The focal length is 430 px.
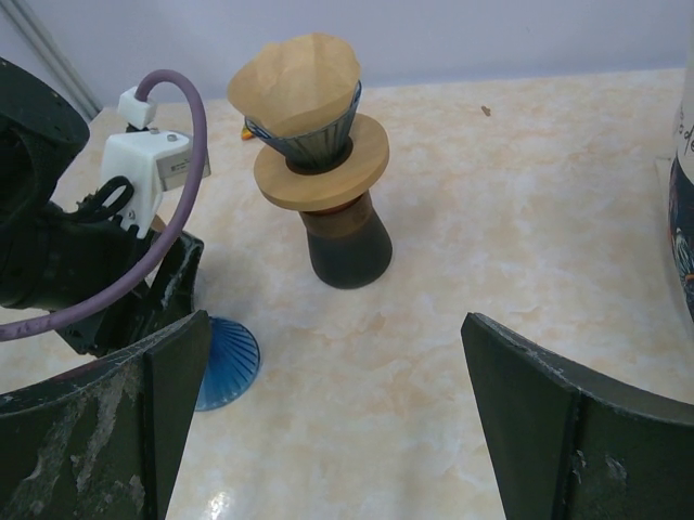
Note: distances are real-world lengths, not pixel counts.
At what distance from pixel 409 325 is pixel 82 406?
13.83 inches

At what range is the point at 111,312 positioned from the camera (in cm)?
26.0

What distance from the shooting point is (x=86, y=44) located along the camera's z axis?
2.551ft

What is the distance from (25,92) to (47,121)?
0.050 feet

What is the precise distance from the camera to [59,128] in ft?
0.61

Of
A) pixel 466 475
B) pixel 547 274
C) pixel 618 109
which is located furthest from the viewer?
pixel 618 109

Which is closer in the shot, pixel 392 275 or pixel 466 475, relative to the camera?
pixel 466 475

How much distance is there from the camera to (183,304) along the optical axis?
29.5 cm

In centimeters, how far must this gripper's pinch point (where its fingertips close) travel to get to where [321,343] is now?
27.5

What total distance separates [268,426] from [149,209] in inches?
8.65

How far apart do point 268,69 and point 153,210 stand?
158 millimetres

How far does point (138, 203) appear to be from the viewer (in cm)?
26.2

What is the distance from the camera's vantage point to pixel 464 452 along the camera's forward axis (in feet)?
1.08

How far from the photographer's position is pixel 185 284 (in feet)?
0.94

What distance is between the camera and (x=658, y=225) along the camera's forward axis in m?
0.41

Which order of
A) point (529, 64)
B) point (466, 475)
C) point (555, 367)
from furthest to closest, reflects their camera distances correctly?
point (529, 64)
point (466, 475)
point (555, 367)

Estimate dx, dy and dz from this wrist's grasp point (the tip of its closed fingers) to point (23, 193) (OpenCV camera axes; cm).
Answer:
(-14.3, -5.2, 4.1)

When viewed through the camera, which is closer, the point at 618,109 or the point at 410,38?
the point at 618,109

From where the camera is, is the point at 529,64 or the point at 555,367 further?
the point at 529,64

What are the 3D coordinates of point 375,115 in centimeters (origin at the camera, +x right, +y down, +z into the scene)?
(4.3, -22.3, 63.7)

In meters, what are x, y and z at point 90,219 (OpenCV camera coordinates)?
(-0.157, -0.027, 0.258)

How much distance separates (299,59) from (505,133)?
0.32m

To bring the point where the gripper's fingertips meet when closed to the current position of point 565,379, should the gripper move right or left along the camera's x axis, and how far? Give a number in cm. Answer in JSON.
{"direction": "right", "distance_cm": 4.9}

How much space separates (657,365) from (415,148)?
0.36 m

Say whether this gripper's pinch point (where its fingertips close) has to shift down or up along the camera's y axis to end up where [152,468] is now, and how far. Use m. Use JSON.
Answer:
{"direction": "down", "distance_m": 0.030}

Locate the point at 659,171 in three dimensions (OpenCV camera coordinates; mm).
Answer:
(338, -99, 453)

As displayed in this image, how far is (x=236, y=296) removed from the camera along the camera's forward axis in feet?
1.57
